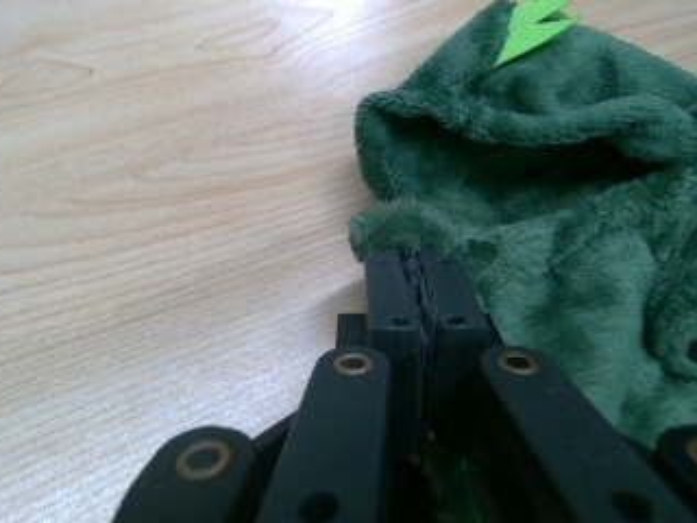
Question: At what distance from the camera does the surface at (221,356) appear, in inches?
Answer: 5

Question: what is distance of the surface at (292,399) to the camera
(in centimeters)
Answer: 13

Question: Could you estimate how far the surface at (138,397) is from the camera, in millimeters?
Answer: 124

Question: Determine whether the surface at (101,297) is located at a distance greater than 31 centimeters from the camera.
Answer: No.

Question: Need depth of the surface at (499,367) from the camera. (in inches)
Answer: 3

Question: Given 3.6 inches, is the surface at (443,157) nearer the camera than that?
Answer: No.

